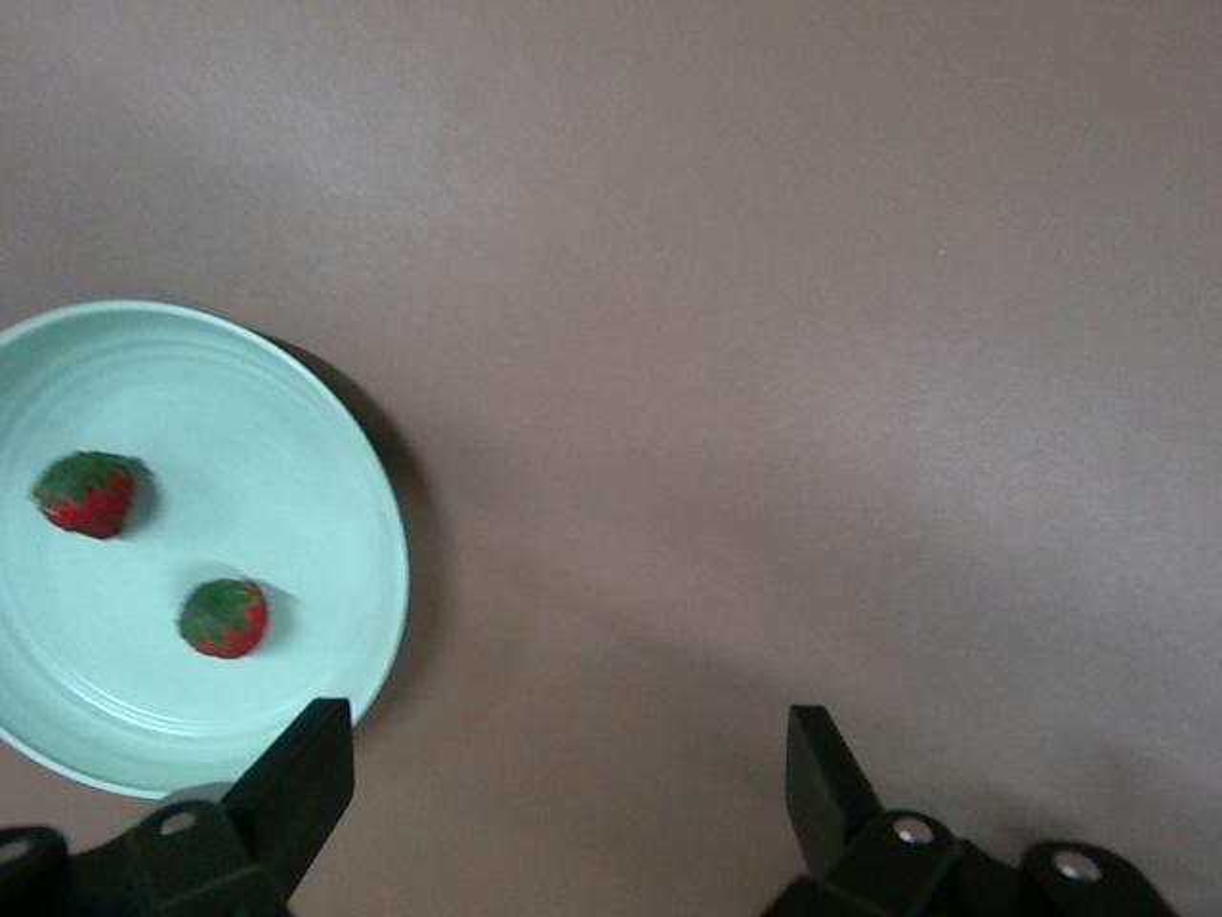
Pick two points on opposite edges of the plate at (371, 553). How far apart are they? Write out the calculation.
Physical size ≈ 19.2 cm
Edge pixels: (205, 314), (205, 784)
Size in the image = 784 − 314 = 470 px
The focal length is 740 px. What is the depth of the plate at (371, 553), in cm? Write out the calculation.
Depth = focal length × physical size / size in the image = 740 × 19.2 / 470 = 30.2 cm
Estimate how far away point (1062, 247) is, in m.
0.291
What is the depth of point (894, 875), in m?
0.095
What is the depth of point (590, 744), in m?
0.325
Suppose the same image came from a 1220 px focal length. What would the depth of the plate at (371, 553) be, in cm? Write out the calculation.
Depth = focal length × physical size / size in the image = 1220 × 19.2 / 470 = 49.8 cm
